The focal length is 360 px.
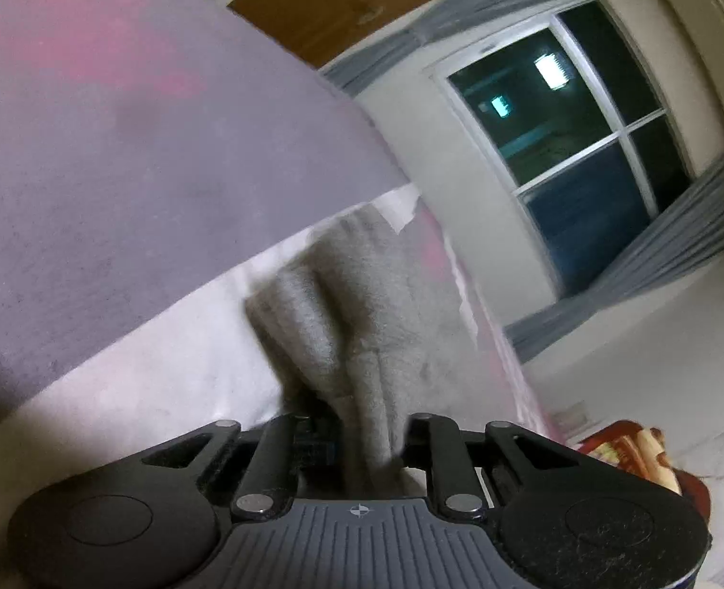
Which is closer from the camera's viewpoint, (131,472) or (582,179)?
(131,472)

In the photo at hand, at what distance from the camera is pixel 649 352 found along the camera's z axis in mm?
1721

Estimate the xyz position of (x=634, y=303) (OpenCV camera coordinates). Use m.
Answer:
(1.876, 0.033, 1.944)

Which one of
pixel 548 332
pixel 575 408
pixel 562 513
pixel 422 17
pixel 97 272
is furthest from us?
pixel 548 332

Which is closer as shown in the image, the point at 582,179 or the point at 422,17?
the point at 422,17

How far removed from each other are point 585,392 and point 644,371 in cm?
42.1

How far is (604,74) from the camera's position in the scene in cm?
154.0

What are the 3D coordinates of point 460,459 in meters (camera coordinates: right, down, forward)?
(0.023, 0.039, 0.076)

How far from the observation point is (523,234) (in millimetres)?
1953

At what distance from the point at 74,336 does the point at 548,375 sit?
257.7cm

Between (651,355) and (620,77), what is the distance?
1797 mm

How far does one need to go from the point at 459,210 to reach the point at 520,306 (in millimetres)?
719

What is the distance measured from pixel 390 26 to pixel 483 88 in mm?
630

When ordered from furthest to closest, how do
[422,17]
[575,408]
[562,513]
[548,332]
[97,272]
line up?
[548,332] > [575,408] > [422,17] > [97,272] > [562,513]

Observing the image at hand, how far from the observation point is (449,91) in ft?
5.672

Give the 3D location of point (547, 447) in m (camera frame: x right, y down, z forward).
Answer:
(0.048, 0.039, 0.077)

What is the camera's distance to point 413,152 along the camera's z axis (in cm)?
184.4

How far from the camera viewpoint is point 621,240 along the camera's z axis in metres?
1.888

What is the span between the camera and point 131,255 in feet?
0.357

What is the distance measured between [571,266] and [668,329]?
2.821 feet

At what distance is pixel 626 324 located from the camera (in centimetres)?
200.1

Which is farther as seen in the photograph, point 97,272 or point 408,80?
point 408,80

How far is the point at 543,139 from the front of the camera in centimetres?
178.5
